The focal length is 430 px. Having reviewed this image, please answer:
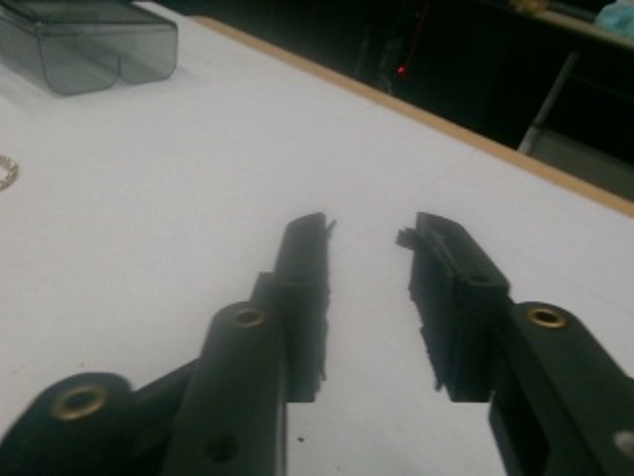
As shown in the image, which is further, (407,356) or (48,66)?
(48,66)

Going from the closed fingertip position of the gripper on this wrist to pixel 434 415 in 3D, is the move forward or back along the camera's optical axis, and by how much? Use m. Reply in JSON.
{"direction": "forward", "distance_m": 0.066}

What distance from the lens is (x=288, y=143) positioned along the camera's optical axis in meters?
0.354

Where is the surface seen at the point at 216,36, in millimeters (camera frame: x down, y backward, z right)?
(-258, -556, -127)

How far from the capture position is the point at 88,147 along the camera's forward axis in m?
0.293

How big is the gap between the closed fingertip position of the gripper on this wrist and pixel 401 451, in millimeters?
93

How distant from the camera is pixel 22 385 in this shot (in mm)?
159

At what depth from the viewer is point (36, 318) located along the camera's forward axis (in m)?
0.182

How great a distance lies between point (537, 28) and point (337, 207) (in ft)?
3.285

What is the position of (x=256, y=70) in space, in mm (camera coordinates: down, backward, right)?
(-188, -486, -67)

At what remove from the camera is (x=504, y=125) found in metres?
1.592

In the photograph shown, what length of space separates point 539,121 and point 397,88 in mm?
733

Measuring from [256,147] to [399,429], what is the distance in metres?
0.236

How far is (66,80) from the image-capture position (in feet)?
1.116

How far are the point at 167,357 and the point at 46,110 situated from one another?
0.245 metres

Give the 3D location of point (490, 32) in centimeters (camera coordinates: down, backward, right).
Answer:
(-74.2, -152.2, 62.8)

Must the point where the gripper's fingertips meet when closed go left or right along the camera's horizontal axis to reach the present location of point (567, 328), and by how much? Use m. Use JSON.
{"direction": "right", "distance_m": 0.025}

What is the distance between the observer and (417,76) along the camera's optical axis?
1.946m

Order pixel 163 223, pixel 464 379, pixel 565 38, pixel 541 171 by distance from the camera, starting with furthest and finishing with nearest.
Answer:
pixel 565 38, pixel 541 171, pixel 163 223, pixel 464 379

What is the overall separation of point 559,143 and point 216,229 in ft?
5.267

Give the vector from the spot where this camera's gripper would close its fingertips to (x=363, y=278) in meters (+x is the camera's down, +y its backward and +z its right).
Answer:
(0.016, -0.128, 0.012)

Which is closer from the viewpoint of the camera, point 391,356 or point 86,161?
point 391,356

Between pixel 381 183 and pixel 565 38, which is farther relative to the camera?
pixel 565 38

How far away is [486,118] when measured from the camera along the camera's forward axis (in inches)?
63.33

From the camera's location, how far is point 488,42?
1532 millimetres

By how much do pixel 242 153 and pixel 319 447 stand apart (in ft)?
0.738

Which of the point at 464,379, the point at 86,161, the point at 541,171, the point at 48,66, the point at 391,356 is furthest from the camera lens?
the point at 541,171
